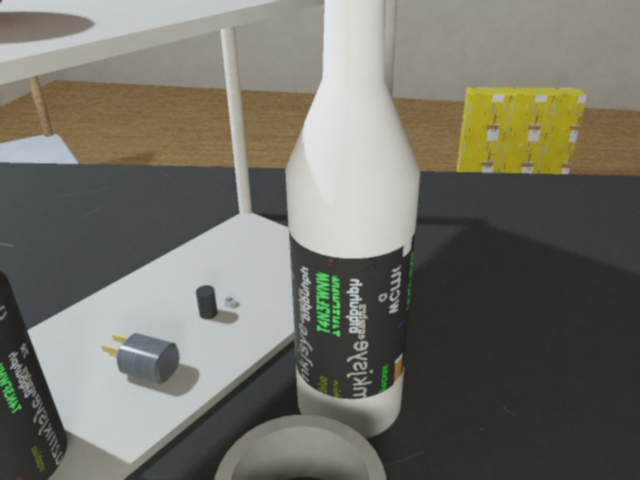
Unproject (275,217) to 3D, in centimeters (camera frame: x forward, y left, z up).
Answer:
(65.4, 5.1, 2.6)

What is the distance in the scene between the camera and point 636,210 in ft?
2.145

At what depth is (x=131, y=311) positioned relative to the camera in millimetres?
502

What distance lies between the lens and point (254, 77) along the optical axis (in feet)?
11.782

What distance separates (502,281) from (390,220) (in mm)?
278

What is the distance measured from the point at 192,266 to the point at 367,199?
0.307 metres

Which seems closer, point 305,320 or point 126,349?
point 305,320

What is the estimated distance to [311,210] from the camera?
306 millimetres

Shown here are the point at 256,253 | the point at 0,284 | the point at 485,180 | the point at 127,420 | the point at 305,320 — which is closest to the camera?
the point at 0,284

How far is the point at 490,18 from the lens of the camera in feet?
10.252

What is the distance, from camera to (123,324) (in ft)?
1.598

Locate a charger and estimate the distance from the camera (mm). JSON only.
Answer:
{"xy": [145, 357], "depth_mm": 416}

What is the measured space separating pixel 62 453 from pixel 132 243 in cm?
28.2

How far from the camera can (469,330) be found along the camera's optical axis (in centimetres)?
48.5

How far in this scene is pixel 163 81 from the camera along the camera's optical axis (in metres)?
3.739

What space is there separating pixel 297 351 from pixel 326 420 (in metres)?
0.053

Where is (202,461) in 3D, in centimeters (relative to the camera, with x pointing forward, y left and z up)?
(38.0, 7.8, -14.7)

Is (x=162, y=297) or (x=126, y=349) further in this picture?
(x=162, y=297)
